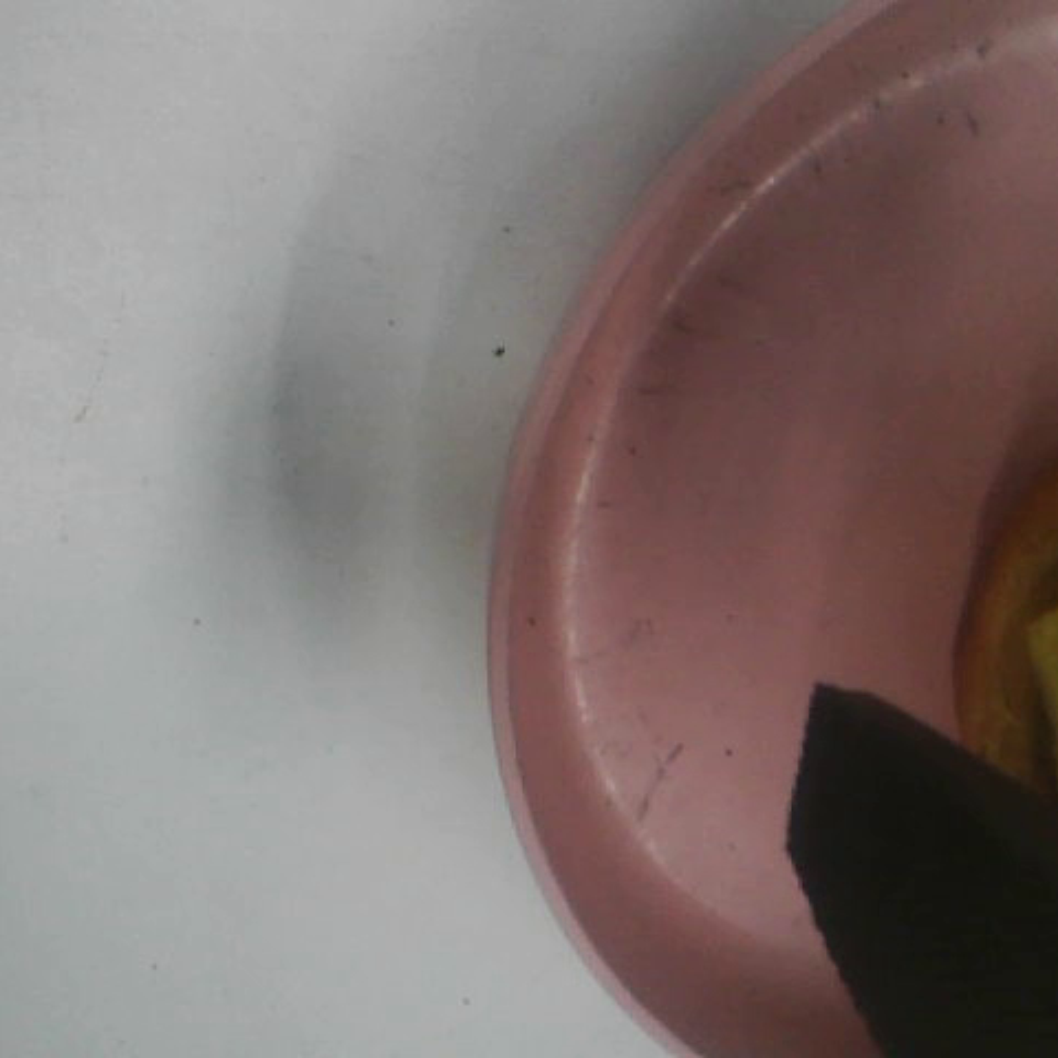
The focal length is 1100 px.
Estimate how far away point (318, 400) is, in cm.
19.3
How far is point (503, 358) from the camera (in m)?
0.193
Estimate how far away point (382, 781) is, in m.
0.211
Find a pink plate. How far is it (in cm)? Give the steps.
Pixel: (810, 380)
Edges: (531, 407), (976, 559)
Size in the image = √((976 − 531)² + (559 − 407)²) = 470 px
Actual size ≈ 8.5 cm
Distance from the camera = focal length × actual size / size in the image = 1100 × 8.5 / 470 = 19.9 cm
